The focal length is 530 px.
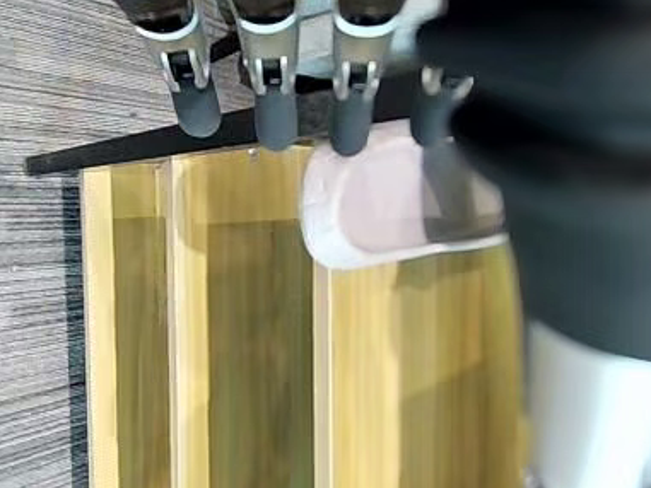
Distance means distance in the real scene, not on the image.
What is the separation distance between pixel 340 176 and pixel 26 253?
19.74 inches

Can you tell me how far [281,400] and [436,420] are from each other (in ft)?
0.598

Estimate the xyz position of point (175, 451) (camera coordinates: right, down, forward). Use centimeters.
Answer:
(-13.6, 18.9, 50.4)

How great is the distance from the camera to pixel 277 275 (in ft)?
1.837

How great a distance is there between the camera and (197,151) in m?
0.404

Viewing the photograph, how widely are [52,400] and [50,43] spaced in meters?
0.446

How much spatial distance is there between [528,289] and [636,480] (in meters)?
0.025

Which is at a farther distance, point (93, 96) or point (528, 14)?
point (93, 96)

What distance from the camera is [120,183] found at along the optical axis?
0.632m

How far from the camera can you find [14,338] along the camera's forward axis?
66.6 cm

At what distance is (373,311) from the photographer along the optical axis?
39.1 centimetres

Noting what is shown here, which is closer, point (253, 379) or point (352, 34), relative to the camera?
point (352, 34)

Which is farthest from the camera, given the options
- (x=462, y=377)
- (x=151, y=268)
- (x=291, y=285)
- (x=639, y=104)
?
(x=151, y=268)

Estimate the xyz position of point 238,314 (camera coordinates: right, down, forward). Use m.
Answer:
(-0.084, 0.069, 0.528)

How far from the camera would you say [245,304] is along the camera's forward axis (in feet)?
1.752

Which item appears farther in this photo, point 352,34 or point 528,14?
point 352,34

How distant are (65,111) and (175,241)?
12.96 inches

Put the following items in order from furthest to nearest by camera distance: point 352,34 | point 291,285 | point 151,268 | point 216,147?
1. point 151,268
2. point 291,285
3. point 216,147
4. point 352,34

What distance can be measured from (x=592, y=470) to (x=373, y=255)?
281 millimetres

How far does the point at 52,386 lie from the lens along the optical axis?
2.297 feet

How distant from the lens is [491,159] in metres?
0.062

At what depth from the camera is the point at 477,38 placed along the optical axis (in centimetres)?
5.6

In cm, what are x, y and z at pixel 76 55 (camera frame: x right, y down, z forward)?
(-31.7, -24.1, 69.2)
